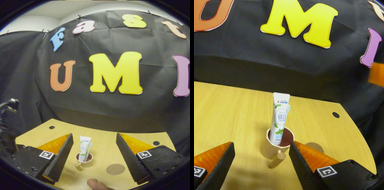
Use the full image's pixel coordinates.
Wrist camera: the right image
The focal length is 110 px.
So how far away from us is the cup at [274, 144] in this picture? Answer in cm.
about 23.1cm
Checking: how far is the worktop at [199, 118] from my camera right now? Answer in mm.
about 281mm
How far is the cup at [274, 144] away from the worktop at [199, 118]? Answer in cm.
about 27.6cm
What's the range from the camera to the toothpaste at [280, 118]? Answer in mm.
about 218mm
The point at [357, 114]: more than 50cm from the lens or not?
yes
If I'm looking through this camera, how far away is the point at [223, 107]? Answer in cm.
about 37.0cm
